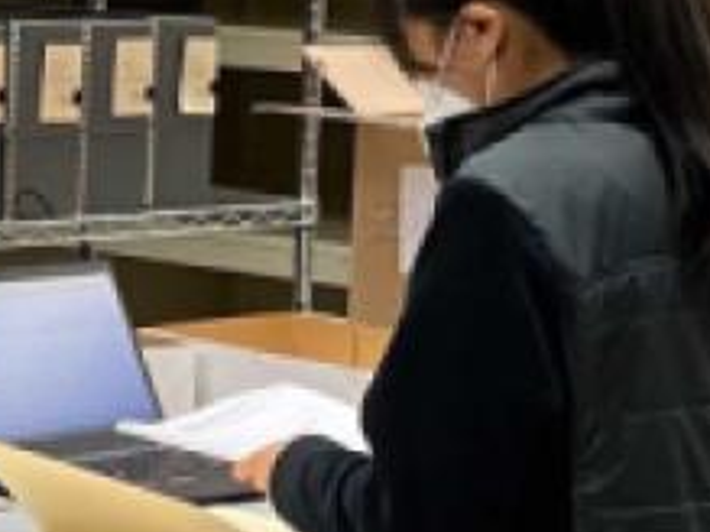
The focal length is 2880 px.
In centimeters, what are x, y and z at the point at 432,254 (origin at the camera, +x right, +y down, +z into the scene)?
(5, -1, 194)

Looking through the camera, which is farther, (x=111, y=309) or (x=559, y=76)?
(x=111, y=309)

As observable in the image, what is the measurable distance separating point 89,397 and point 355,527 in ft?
2.08

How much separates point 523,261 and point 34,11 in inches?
100

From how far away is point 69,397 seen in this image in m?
2.57

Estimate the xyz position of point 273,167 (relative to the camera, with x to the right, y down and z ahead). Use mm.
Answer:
(-157, -192, 5616)

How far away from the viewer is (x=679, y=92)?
2.01 meters

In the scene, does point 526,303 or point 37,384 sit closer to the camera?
point 526,303

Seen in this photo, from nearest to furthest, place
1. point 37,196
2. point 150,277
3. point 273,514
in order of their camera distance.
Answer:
point 273,514
point 37,196
point 150,277

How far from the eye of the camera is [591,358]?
1.94 metres

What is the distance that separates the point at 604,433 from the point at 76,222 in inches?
94.5

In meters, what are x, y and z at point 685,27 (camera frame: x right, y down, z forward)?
(0.23, -0.16, 2.03)

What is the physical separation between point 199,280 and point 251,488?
319cm

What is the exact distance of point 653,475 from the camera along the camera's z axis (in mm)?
1979

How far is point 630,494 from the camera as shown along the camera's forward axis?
1968 millimetres

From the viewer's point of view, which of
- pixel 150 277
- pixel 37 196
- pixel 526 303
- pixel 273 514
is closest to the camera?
pixel 526 303

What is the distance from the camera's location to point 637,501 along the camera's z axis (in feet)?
6.47

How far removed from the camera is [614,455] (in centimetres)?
196

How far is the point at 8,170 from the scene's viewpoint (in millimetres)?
4172

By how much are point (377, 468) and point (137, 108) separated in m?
2.42

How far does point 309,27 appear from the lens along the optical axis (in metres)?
4.64

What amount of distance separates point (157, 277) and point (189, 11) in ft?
1.71

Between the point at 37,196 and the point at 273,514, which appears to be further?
the point at 37,196
